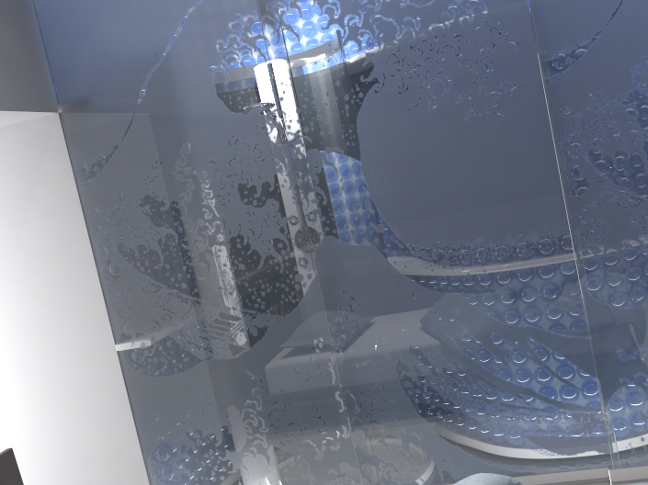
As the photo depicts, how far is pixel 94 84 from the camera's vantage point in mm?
3649

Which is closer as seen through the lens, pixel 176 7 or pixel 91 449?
pixel 176 7

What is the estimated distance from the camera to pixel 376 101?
333cm

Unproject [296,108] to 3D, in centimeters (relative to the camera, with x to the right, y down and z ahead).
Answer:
(-11, -56, 342)

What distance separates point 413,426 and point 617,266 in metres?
1.08

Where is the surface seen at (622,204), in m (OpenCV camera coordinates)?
(1.16, -0.15, 3.13)

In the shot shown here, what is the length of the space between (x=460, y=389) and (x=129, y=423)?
1589 mm

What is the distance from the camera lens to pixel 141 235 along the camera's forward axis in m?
3.70

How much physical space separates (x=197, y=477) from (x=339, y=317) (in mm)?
1061

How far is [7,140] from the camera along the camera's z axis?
150 inches

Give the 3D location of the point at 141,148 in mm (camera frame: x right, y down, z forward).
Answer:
(-811, -418, 3639)

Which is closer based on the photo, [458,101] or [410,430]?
[458,101]

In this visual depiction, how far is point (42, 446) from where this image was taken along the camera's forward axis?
4017mm

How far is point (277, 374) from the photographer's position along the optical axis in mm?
3636

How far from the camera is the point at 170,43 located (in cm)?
353

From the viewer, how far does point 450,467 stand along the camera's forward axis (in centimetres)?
348

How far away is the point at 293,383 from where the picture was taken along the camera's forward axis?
143 inches

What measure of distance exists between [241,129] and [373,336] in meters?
1.05

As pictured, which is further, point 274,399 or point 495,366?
point 274,399

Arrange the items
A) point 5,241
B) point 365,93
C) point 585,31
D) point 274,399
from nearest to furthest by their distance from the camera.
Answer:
point 585,31, point 365,93, point 274,399, point 5,241

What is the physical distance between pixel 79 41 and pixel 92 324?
1.29m

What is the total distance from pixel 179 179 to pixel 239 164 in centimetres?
29

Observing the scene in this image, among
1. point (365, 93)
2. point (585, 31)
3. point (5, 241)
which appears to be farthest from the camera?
point (5, 241)
